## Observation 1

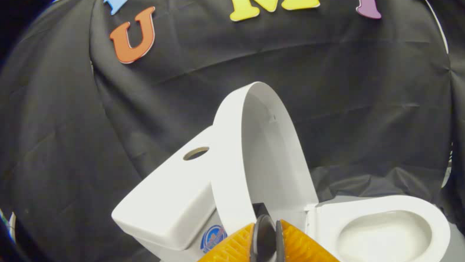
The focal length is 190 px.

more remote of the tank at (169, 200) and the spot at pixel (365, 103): The spot at pixel (365, 103)
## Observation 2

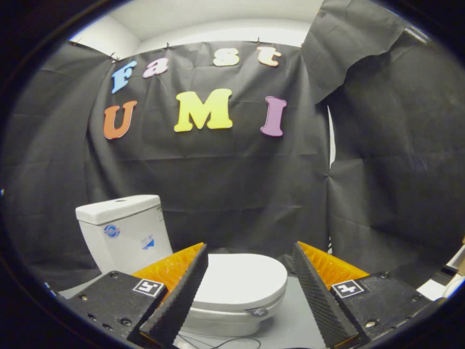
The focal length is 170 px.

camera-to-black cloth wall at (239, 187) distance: 48.4in
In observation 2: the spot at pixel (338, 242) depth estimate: 32.9in
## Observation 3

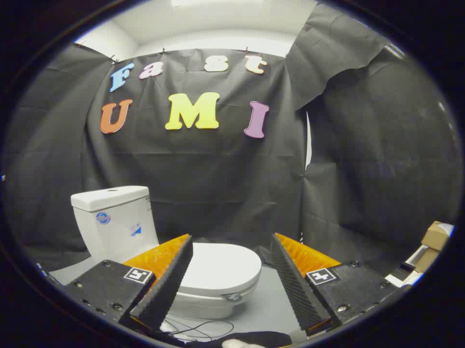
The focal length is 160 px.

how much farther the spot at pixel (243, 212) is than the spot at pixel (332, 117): 20.4in
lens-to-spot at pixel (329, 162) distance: 33.9in
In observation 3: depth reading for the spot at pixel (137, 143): 42.3in
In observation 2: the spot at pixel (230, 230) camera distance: 49.9in
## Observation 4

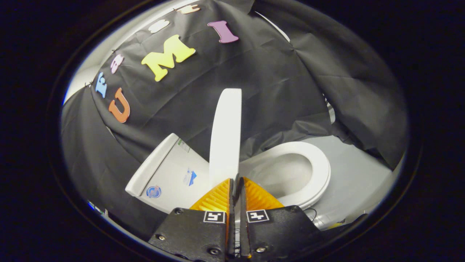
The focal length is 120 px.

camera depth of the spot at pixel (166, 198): 10.3in
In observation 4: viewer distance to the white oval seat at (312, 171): 12.4in
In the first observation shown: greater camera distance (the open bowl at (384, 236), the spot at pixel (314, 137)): The spot at pixel (314, 137)
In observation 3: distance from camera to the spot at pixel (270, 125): 48.1in
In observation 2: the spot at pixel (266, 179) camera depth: 48.6in
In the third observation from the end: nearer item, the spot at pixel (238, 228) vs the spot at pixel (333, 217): The spot at pixel (333, 217)
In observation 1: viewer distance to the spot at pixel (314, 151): 40.2in
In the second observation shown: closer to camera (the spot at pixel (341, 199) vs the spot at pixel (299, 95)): The spot at pixel (341, 199)
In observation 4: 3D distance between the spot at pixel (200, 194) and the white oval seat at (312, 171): 17.1in
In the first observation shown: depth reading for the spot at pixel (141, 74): 37.7in
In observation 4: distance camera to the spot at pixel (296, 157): 17.5in
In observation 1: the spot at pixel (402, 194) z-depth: 29.6in
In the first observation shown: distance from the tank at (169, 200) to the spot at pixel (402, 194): 50.8in
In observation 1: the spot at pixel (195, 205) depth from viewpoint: 7.6in
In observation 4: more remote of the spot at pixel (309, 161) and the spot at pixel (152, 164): The spot at pixel (309, 161)
